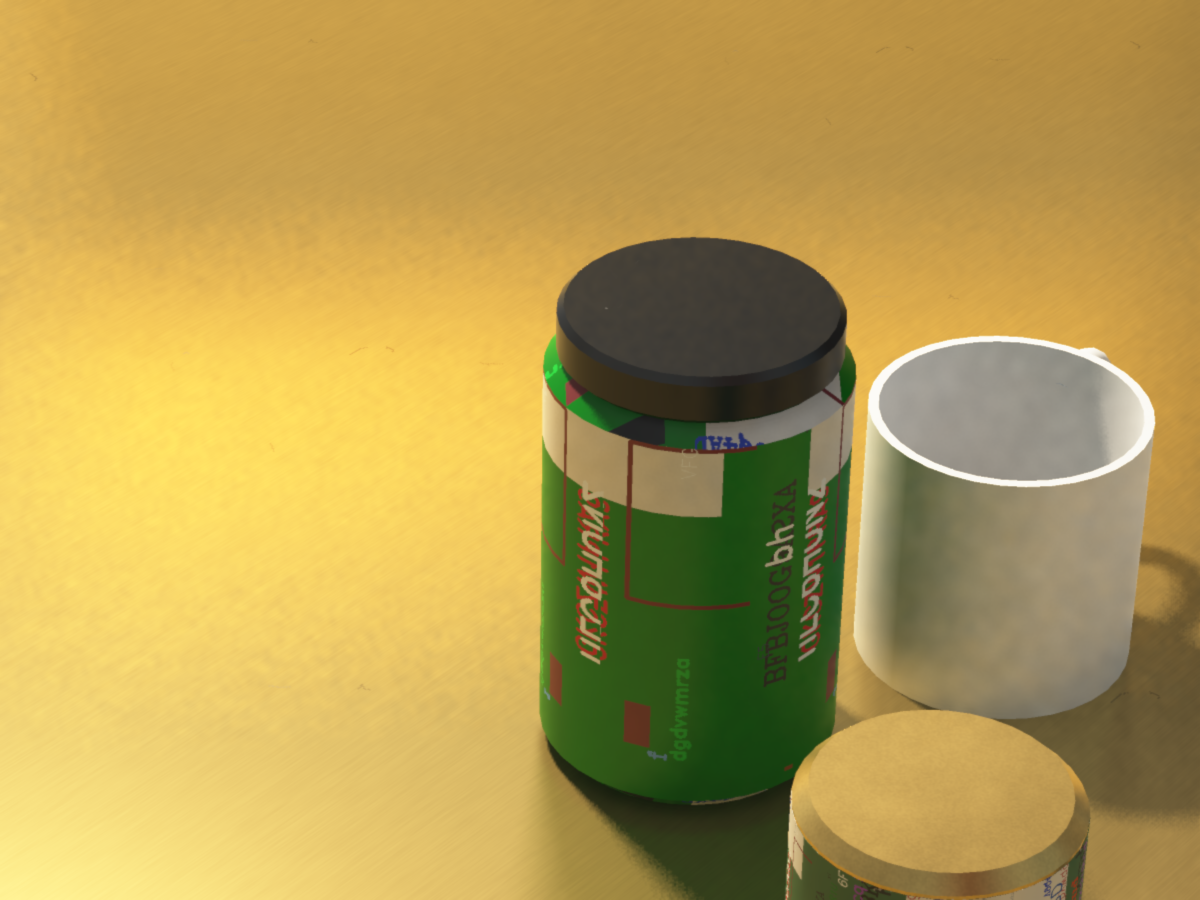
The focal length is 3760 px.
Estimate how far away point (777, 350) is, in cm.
103.4
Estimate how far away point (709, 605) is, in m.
1.056
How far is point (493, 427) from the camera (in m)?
1.275
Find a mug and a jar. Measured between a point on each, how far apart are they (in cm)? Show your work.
Mug: pixel (995, 551), depth ≈ 110.7 cm
Jar: pixel (694, 518), depth ≈ 104.0 cm
Difference across the image ≈ 9.1 cm
Depth difference = 110.7 - 104.0 = 6.7 cm
Total distance = √(difference across the image² + depth difference²) = √(9.1² + 6.7²) = 11.3 cm
